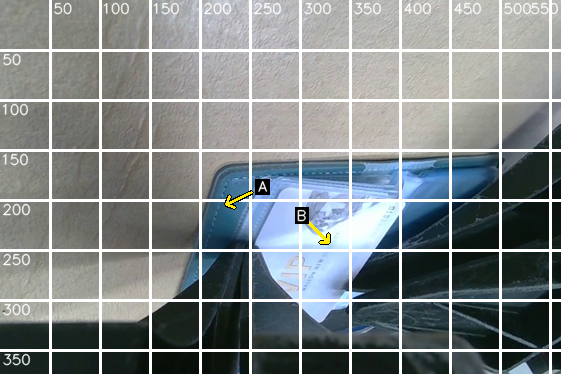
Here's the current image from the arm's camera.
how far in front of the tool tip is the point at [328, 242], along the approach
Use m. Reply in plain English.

Estimated 0.005 m.

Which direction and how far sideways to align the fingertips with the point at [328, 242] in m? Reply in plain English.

Maybe 0.035 m right.

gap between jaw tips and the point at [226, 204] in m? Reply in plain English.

Roughly 0.029 m.

